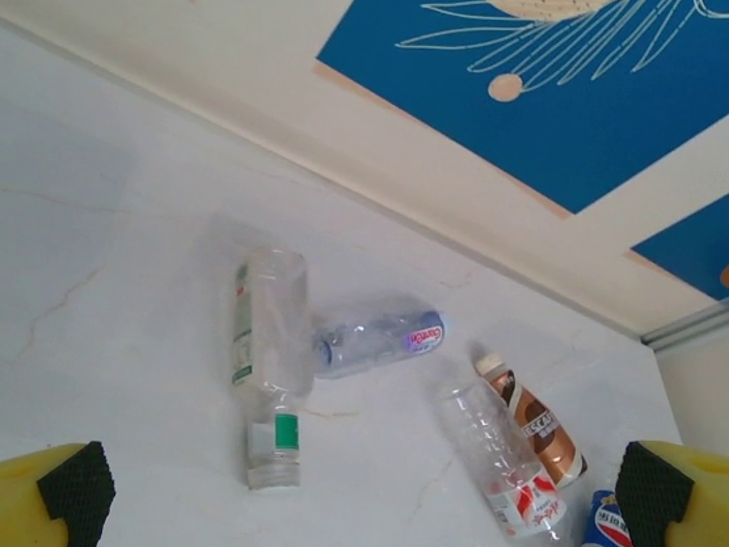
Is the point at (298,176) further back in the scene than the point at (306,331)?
yep
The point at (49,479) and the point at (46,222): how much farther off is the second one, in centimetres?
Something like 34.6 cm.
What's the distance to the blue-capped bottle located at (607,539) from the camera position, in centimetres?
About 55.9 cm from the camera.
